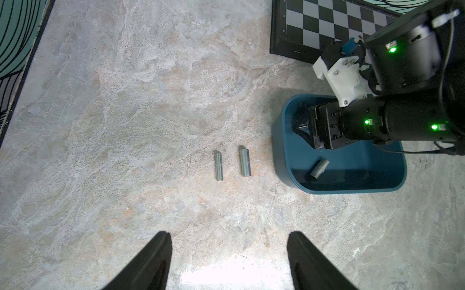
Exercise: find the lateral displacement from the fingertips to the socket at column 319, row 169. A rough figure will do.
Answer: For the socket at column 319, row 169: 177mm to the right.
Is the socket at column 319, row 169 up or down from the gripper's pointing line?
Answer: Go down.
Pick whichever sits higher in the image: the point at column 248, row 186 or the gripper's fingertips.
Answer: The point at column 248, row 186 is higher in the image.
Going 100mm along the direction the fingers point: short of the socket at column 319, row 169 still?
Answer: yes
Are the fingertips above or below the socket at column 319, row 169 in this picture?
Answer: The fingertips appear below the socket at column 319, row 169 in the picture.
